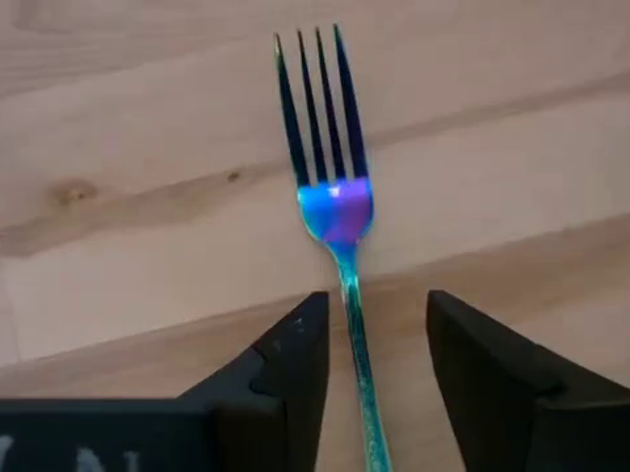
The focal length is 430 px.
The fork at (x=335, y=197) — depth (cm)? roughly 14.5 centimetres
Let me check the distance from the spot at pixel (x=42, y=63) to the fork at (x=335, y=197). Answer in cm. roughly 12.1 centimetres
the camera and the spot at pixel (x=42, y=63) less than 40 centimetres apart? yep
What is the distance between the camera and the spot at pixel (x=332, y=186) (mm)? roughly 146 millimetres
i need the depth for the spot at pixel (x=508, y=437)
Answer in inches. roughly 2.5 inches
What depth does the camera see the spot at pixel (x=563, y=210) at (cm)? roughly 14.2 centimetres
